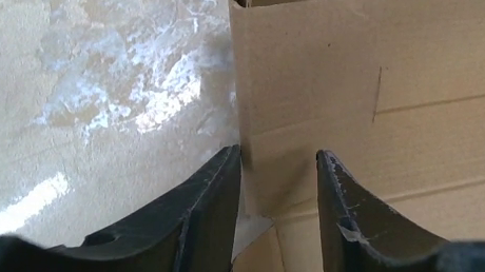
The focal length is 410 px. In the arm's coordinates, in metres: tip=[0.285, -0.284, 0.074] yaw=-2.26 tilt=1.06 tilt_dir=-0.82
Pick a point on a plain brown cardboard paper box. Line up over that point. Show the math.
Plain brown cardboard paper box: pixel (459, 68)
Spot straight below the gripper: (274, 158)
Error right in the picture: about 0.100 m
Error up in the picture: about 0.049 m
Picture right, in the arm's axes = (cos(yaw), sin(yaw)) = (cos(-2.26), sin(-2.26)) = (-0.636, -0.772)
Picture up, in the arm's axes = (-sin(yaw), cos(yaw)) = (0.772, -0.636)
Move = error right * picture right + error up * picture up = 0.100 * (-0.636, -0.772) + 0.049 * (0.772, -0.636) = (-0.026, -0.108) m
Goal = tip + move = (0.285, -0.284) + (-0.026, -0.108) = (0.259, -0.392) m
Distance to move = sqrt((-0.026)^2 + (-0.108)^2) = 0.111 m
Lined up already (within 0.02 m)? 0.111 >= 0.02, so no
